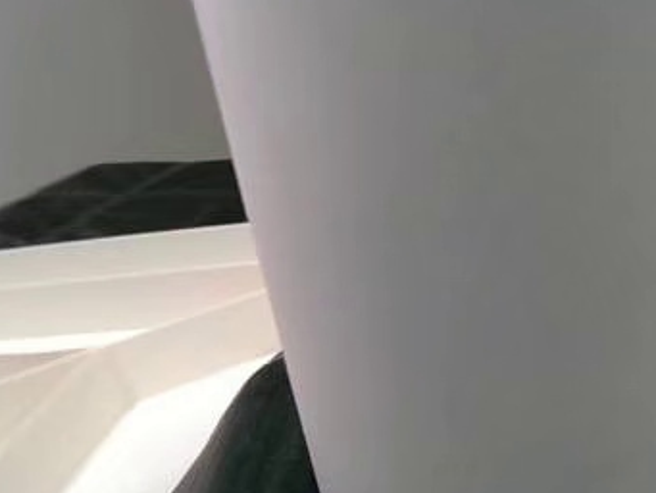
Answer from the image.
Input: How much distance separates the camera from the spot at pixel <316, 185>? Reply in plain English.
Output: Maybe 53 mm.
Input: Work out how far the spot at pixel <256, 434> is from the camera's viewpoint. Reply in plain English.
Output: Looks like 68 mm.
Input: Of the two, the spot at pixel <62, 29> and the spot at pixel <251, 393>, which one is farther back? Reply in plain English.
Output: Probably the spot at pixel <62, 29>.
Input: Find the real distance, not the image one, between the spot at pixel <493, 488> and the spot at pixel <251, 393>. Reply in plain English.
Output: Around 28 mm, point to point.
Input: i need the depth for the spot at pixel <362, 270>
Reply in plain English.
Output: Roughly 53 mm.
